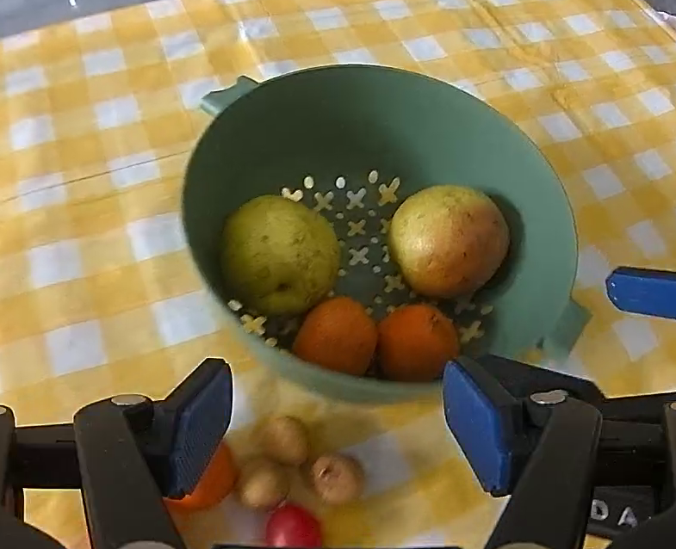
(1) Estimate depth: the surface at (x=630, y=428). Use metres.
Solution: Approximately 0.097 metres.
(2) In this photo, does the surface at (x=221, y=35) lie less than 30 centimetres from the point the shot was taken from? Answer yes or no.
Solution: No.
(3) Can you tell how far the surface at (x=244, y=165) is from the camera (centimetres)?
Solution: It's roughly 34.3 centimetres from the lens.
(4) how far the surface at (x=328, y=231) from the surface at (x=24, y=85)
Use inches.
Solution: I'd say 10.5 inches.
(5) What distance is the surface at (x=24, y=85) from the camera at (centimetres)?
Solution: 41.6 centimetres from the camera.
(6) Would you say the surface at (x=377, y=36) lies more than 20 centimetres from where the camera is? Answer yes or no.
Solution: Yes.
